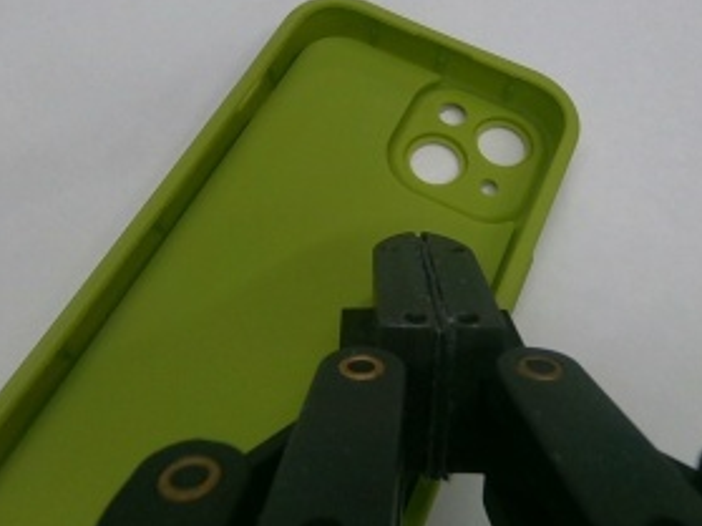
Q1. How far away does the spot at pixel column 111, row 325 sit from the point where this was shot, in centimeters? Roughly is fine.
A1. 11

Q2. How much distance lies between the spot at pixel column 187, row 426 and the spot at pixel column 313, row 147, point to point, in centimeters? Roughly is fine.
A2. 7

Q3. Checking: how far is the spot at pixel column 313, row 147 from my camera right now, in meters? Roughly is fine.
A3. 0.13

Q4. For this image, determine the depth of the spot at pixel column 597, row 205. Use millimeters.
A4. 132

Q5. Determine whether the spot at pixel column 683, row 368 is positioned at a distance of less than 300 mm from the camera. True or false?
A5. True.

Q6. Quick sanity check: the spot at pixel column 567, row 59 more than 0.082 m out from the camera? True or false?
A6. True.

